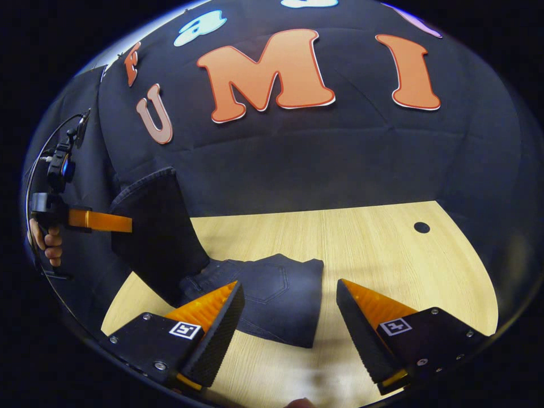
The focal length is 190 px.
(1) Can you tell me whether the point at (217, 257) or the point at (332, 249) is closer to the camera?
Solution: the point at (332, 249)
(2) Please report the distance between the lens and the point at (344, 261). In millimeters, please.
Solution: 394 mm
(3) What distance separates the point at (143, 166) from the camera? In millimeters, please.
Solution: 693 mm
